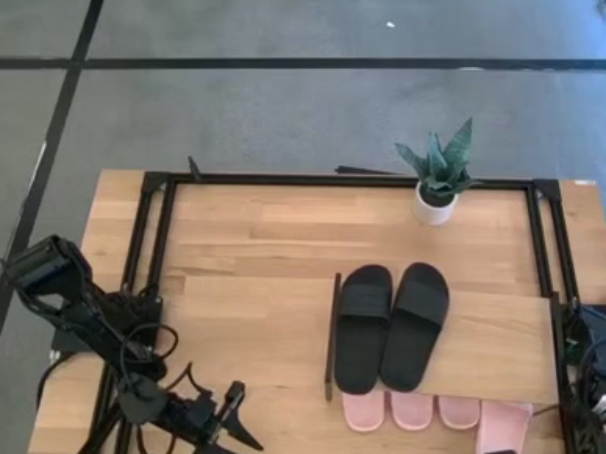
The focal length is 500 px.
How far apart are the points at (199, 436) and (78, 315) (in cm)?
25.7
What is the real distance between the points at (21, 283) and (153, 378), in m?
0.241
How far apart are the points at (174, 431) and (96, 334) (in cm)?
19.9
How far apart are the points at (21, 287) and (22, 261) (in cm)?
3.6
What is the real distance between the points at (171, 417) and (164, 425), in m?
0.018
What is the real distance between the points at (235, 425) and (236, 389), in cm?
5.7
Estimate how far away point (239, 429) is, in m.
0.800
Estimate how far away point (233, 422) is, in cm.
79.8
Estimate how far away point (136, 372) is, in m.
0.803
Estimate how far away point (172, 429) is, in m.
0.788
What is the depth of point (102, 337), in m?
0.728
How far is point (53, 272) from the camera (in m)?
0.678
